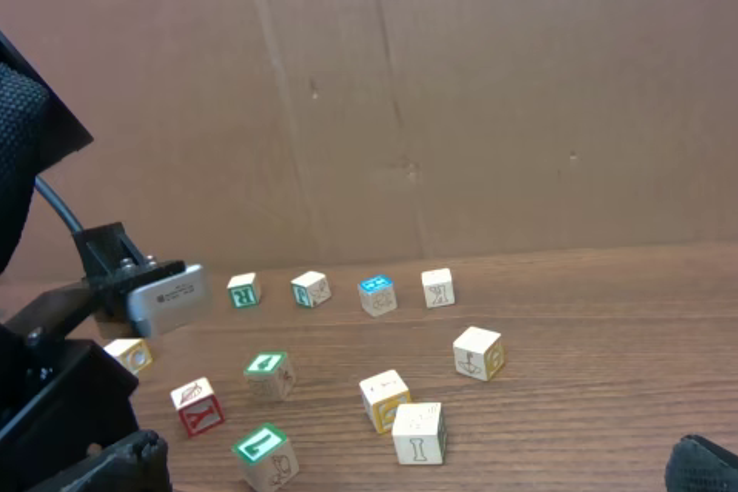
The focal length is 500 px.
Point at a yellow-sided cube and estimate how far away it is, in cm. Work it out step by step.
Location: (384, 387)
Opposite edges: (367, 408), (409, 392)
Apparent size = √((409 − 367)² + (408 − 392)²) = 45 px
True size ≈ 3.2 cm
Depth = focal length × true size / apparent size = 500 × 3.2 / 45 = 35.6 cm
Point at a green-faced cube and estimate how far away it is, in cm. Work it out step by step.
Location: (271, 377)
Opposite edges: (261, 353), (279, 398)
Apparent size = √((279 − 261)² + (398 − 353)²) = 48 px
True size ≈ 4.1 cm
Depth = focal length × true size / apparent size = 500 × 4.1 / 48 = 42.7 cm
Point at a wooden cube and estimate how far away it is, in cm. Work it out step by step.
Location: (265, 449)
Opposite edges: (249, 436), (284, 482)
Apparent size = √((284 − 249)² + (482 − 436)²) = 58 px
True size ≈ 4.0 cm
Depth = focal length × true size / apparent size = 500 × 4.0 / 58 = 34.5 cm
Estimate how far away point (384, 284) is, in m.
0.533
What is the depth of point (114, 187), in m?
0.729
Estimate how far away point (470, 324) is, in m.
0.492
